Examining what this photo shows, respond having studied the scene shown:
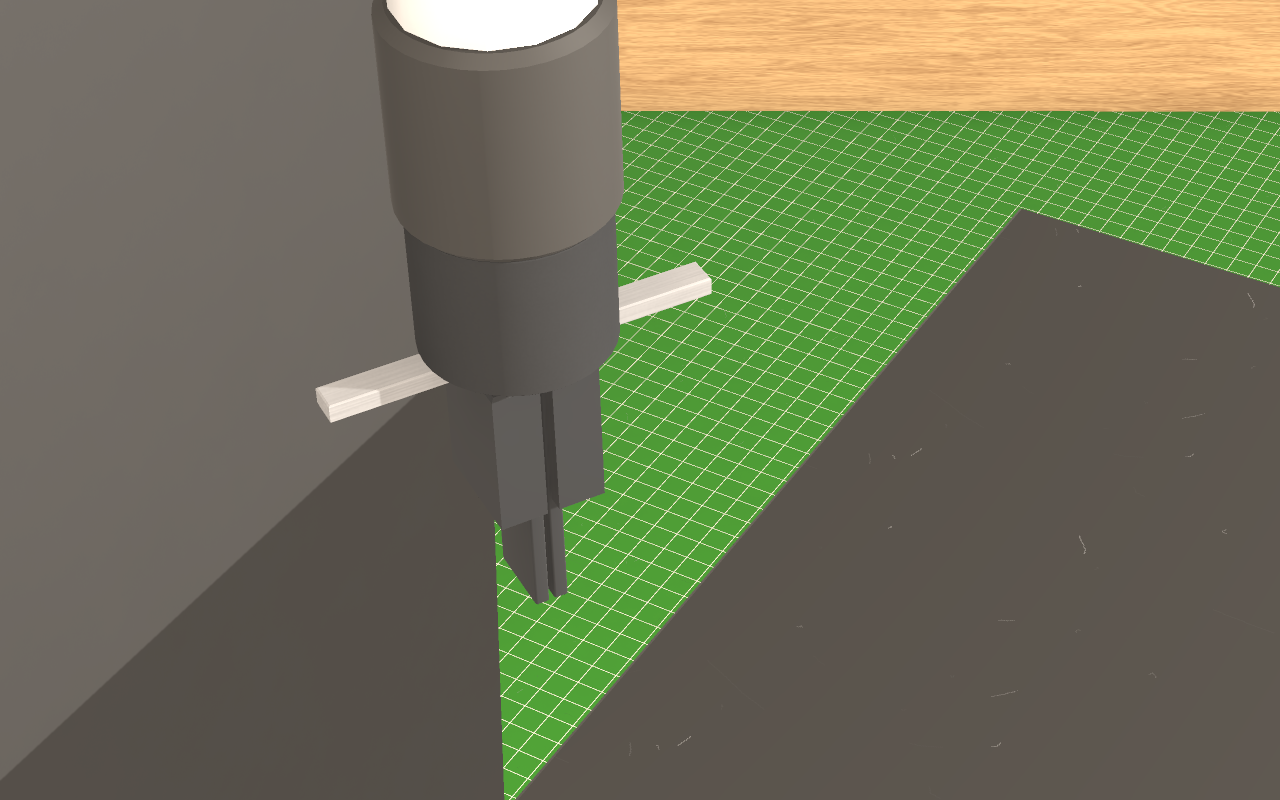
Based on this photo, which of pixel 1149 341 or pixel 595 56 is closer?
pixel 595 56

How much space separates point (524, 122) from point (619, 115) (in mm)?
37

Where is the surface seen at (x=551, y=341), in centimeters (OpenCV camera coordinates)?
(-2.3, -1.5, 69.4)

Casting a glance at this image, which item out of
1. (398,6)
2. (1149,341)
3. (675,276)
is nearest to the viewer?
(398,6)

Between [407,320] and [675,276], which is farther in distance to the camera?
[407,320]

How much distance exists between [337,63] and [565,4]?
0.68 meters

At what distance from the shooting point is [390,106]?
65.9 cm

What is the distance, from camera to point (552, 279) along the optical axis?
2.235 ft

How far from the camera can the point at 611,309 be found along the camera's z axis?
70.7cm

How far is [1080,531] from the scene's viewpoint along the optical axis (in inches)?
42.70

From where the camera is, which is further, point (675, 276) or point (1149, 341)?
point (1149, 341)

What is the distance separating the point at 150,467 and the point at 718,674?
1.235 feet

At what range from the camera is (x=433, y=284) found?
0.69 meters

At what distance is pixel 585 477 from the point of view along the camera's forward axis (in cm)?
74.6

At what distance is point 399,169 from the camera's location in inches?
26.37

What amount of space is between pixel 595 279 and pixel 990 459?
0.46 meters

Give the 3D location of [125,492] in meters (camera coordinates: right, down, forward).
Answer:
(-0.246, 0.044, 1.258)

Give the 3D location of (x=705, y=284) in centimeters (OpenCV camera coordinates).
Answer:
(1.8, -3.3, 74.1)

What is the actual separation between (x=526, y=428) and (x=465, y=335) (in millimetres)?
42

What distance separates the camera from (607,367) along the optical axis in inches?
102.19

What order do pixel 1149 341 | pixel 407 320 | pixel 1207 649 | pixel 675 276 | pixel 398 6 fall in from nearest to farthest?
1. pixel 398 6
2. pixel 675 276
3. pixel 1207 649
4. pixel 1149 341
5. pixel 407 320

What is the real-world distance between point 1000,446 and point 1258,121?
195.3cm

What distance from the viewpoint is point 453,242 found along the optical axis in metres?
0.67
